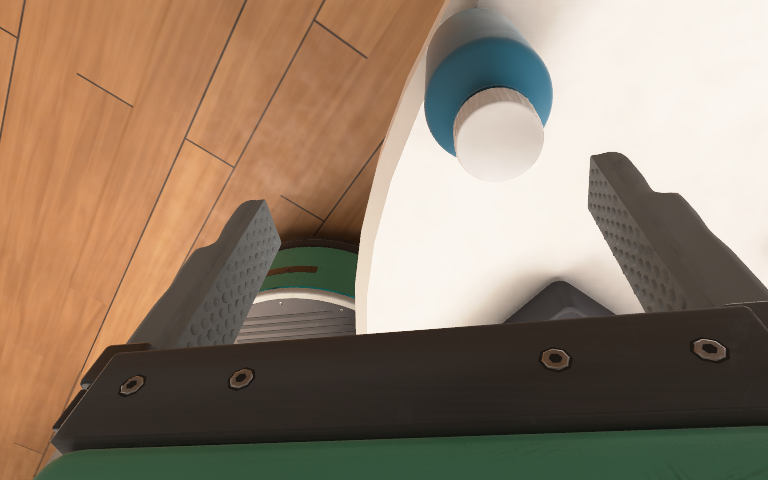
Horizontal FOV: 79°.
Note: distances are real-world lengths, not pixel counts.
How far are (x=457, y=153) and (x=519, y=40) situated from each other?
62 millimetres

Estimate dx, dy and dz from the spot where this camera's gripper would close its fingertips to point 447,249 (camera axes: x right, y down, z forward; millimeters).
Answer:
(35, 20, 193)

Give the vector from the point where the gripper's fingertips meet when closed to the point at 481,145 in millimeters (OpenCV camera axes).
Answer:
(22, -21, 6)

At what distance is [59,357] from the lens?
1630mm

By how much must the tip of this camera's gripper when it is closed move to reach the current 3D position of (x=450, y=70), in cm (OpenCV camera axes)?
(1.4, -5.7, 2.8)

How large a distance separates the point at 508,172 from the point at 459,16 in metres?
0.118

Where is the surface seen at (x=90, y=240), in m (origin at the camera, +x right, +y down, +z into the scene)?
(-0.833, 0.001, 1.318)

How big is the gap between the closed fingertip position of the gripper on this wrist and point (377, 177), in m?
0.179

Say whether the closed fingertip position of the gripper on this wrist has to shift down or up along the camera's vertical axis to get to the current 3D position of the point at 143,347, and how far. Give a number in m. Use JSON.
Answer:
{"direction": "down", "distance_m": 0.037}

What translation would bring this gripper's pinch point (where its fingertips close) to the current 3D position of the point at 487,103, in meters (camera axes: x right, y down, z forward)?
(0.023, -0.034, -0.002)

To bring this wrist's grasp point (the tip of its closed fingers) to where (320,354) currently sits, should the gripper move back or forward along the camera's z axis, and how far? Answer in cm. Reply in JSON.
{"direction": "back", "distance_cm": 8.5}

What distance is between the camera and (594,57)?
0.271 metres

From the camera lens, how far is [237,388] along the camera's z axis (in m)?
0.076

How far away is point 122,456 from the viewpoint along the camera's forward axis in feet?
0.226

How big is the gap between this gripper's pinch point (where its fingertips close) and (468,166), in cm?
2.6

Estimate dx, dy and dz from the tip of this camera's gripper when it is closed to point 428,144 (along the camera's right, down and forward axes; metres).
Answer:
(0.016, -0.051, 0.147)

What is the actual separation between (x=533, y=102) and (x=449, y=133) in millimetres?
36

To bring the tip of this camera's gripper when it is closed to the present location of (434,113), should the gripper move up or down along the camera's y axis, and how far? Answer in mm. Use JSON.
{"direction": "up", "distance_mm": 42}

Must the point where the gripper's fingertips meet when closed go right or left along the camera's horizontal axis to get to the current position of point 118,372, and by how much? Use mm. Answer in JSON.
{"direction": "left", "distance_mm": 62}

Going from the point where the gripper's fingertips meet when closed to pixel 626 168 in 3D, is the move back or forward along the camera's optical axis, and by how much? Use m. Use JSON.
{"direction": "back", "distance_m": 0.028}
